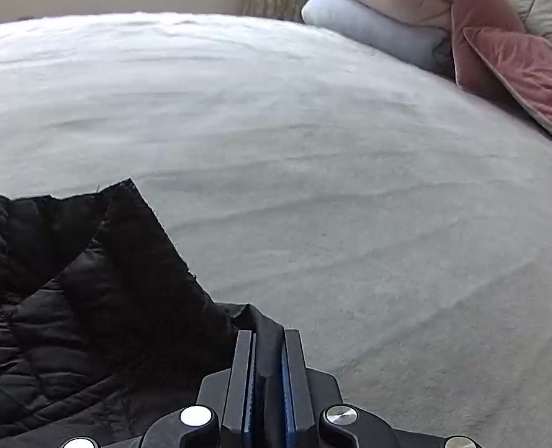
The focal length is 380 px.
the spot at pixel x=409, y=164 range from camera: 14.2 in
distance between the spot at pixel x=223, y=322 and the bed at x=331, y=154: 9.2 in
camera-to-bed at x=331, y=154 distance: 13.2 in
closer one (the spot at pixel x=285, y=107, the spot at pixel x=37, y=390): The spot at pixel x=37, y=390
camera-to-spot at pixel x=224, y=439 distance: 2.8 in
